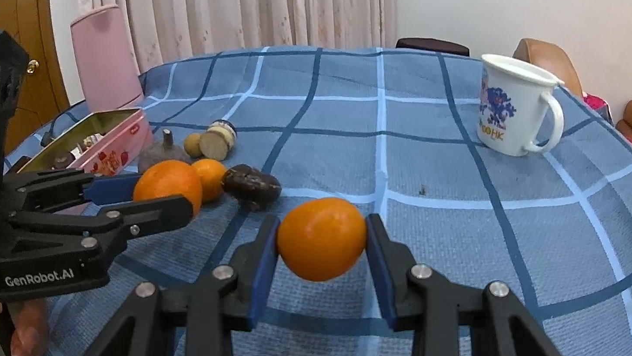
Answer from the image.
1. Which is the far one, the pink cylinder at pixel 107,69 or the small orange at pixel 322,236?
The pink cylinder.
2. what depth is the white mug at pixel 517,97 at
20.9 centimeters.
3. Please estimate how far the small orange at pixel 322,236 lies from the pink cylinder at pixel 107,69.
54.3 centimeters.
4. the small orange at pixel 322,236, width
3.8 centimeters.
